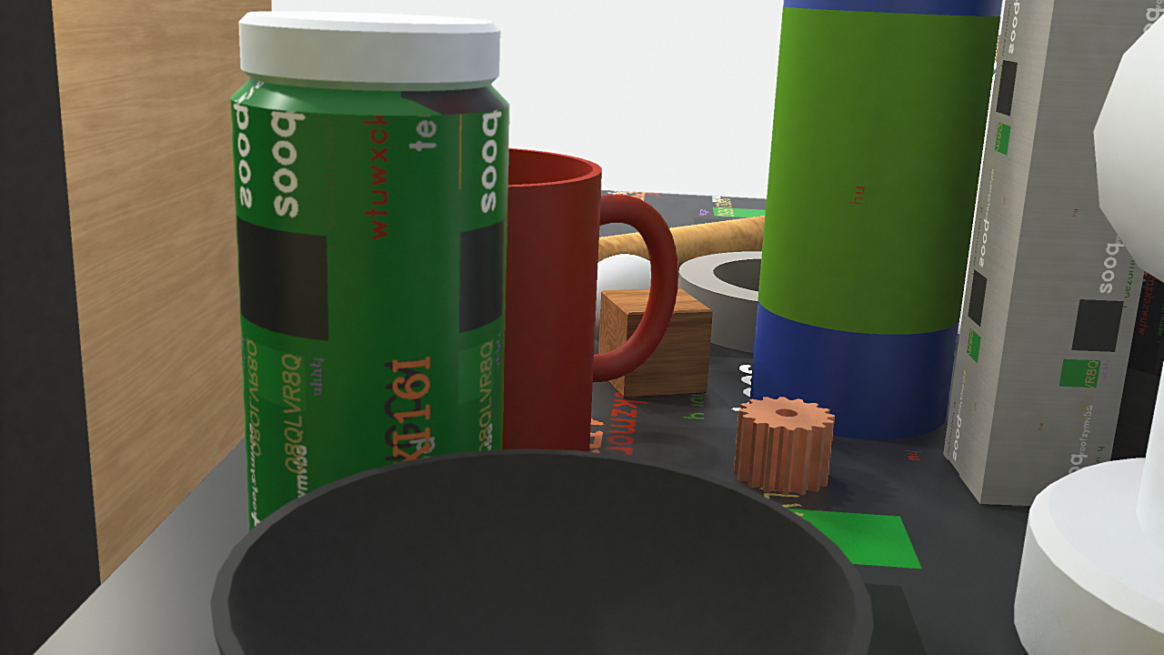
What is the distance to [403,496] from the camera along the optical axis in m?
0.28

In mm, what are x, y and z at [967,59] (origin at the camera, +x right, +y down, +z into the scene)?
(130, -90, 395)

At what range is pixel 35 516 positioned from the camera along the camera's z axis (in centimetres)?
95.4

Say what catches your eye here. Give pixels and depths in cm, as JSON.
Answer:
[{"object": "jar", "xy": [367, 244], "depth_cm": 26.9}, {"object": "block", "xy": [675, 351], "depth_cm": 45.9}]

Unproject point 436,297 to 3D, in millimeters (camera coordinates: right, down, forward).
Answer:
(-34, -7, 278)

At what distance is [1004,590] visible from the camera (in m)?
0.32

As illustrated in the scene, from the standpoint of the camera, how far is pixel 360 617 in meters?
0.26

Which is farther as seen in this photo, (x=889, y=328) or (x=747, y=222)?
(x=747, y=222)

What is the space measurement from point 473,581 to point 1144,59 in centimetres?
20.3

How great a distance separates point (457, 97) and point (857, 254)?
18.7cm

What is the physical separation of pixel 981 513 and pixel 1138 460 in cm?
5.8

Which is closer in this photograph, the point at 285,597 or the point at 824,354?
the point at 285,597

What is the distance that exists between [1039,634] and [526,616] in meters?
0.12

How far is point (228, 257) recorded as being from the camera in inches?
76.82

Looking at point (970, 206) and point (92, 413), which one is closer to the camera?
point (970, 206)

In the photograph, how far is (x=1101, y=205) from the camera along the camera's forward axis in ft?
0.99

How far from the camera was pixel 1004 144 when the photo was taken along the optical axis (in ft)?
1.20

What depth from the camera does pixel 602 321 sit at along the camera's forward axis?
0.48 meters
